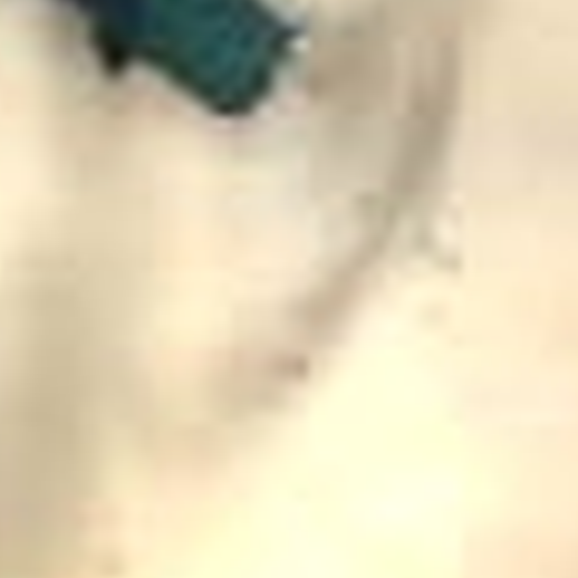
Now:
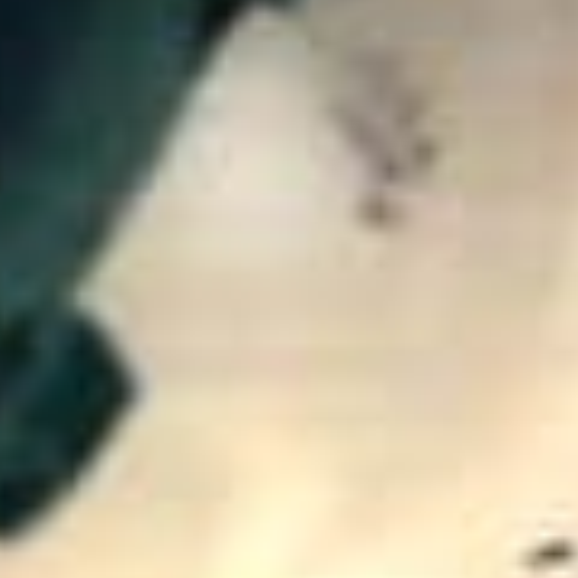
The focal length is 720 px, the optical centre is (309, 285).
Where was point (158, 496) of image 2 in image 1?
[262, 164]
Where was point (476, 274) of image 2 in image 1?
[333, 120]
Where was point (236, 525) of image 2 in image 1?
[279, 176]
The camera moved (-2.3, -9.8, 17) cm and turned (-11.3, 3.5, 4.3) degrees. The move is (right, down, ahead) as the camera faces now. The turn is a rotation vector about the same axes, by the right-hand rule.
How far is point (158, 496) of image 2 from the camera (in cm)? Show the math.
Match in image 1: (262, 164)
Lens distortion: too large to triangulate
Depth by eye ≈ 5.0 cm
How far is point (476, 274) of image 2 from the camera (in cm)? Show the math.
Match in image 1: (333, 120)
Lens distortion: small
Corrected for the turn = (333, 120) rotated by (11.3, -3.5, -4.3) degrees = (270, -38)
Parallax in y = -38 - 274 = -312 px
Pixels from centre = -38 - 285 = -323 px
Depth = (focal length * move down - pixels from centre * move ahead) / parallax = (720 * (-9.8) - (-323) * 17) / (-312) = (-7056 - (-5491)) / (-312) = -1565 / (-312) = 5.0 cm
